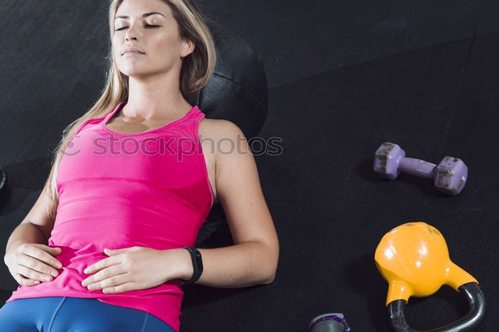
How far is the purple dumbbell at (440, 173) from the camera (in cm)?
198.2
